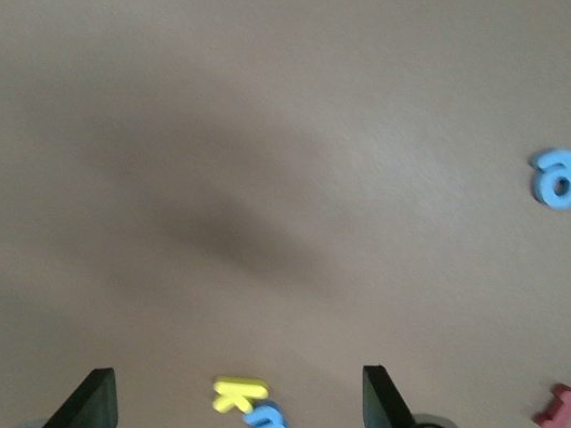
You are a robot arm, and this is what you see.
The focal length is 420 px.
(1) Tell the distance of the fingers tips to the yellow letter at <238, 393>. Answer in centimetres. Return JSON.
Solution: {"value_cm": 12.5}
(2) Does the red letter at <560, 409> lie left or right of the jaws? Return JSON.
Solution: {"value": "right"}
